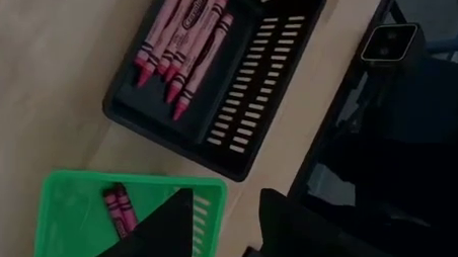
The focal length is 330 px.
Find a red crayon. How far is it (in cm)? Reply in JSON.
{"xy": [148, 69], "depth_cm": 22.4}
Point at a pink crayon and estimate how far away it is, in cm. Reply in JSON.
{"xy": [224, 24], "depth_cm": 25.1}
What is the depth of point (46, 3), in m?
0.195
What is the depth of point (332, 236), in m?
0.071
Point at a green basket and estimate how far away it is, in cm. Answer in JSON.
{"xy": [76, 230], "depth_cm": 22.8}
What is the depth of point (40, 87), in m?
0.201
